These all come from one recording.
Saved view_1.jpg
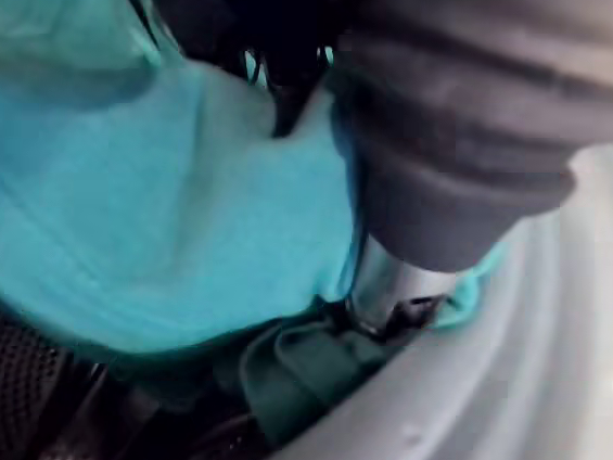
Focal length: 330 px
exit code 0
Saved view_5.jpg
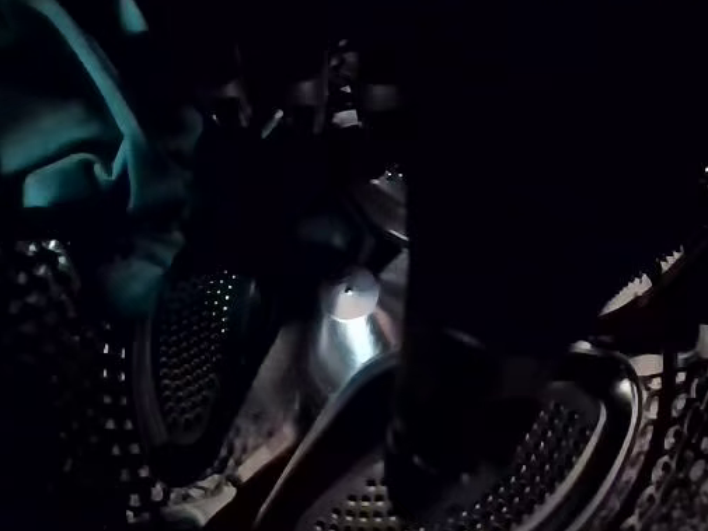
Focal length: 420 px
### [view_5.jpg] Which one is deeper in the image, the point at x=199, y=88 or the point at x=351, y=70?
The farther one is the point at x=199, y=88.

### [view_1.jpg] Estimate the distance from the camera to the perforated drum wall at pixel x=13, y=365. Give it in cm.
Depth: 8.0cm.

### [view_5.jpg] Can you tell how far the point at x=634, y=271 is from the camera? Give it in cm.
Depth: 13.1cm.

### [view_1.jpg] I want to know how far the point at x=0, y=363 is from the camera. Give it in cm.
It's 8.2cm away.

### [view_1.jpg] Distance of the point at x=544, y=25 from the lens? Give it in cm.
I'd estimate 7.5cm.

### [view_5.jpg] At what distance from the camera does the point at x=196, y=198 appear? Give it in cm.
The depth is 23.0cm.

